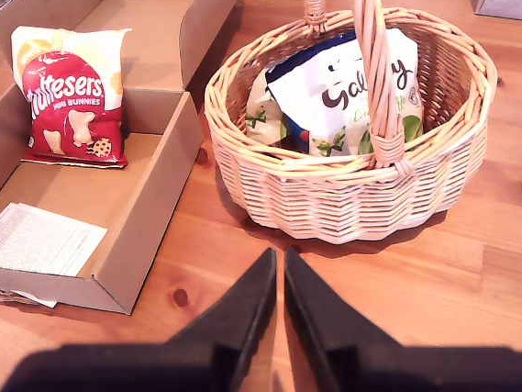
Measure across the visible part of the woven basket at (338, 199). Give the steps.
Real size ≈ 22.3 cm
Edges: (269, 226), (428, 14)
Size in the image = √((428 - 269)² + (226 - 14)²) = 265 px
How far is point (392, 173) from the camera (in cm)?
26.7
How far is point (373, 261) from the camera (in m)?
0.345
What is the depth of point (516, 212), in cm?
36.0
